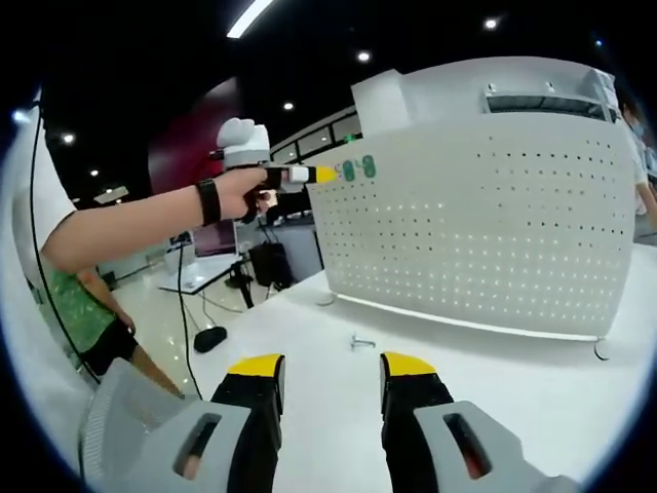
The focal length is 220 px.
What's the difference between how far the small metal hook located at (360, 342) is and how far the surface at (407, 151) is from the camera? 0.059 m
For the surface at (237, 198) and the surface at (216, 294), whose distance to the camera is larger? the surface at (216, 294)
Tell me the distance from the viewpoint to the surface at (310, 382). 0.311 m
Give the depth of the surface at (419, 314) relative to the camera. 0.430 m
Measure the straight-line distance from the surface at (310, 382) to the small metal hook located at (360, 342). 0.125 m
